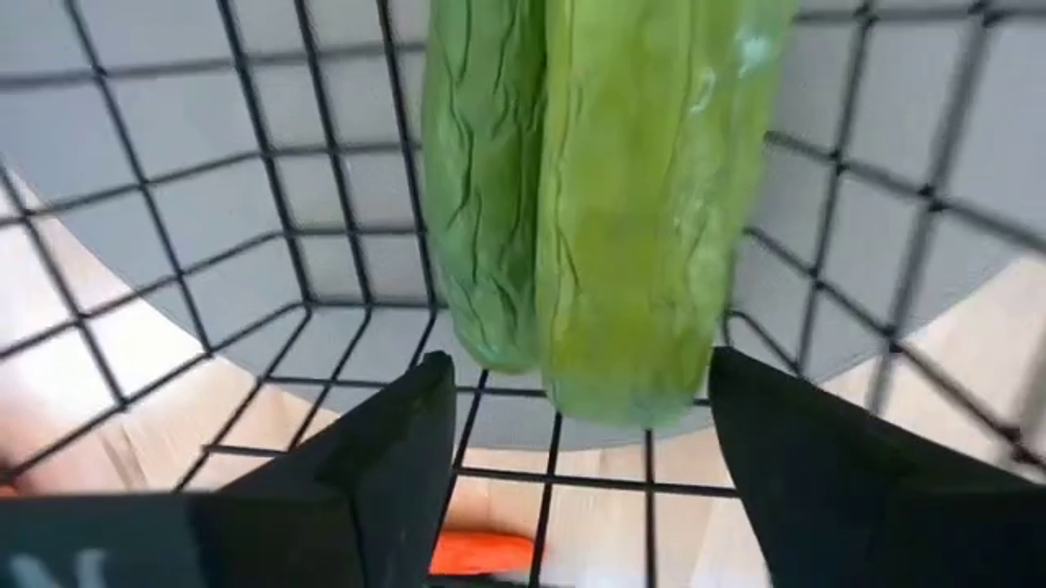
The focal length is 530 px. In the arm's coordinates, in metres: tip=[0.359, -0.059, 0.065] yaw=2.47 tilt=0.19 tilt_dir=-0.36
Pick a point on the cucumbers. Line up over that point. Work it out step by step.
Cucumbers: at (621, 195)
Where the gripper would land: (574, 381)
Error right in the picture ≈ 0.007 m
Error up in the picture ≈ 0.040 m
Picture right, in the arm's axes = (cos(yaw), sin(yaw)) = (cos(2.47), sin(2.47)) = (-0.783, 0.622)
Picture up, in the arm's axes = (-sin(yaw), cos(yaw)) = (-0.622, -0.783)
Move = error right * picture right + error up * picture up = 0.007 * (-0.783, 0.622) + 0.040 * (-0.622, -0.783) = (-0.030, -0.027) m
Goal = tip + move = (0.359, -0.059) + (-0.030, -0.027) = (0.329, -0.086) m
Length of the move = sqrt((-0.030)^2 + (-0.027)^2) = 0.040 m
Lined up to begin with (within 0.02 m)? 0.040 >= 0.02, so no
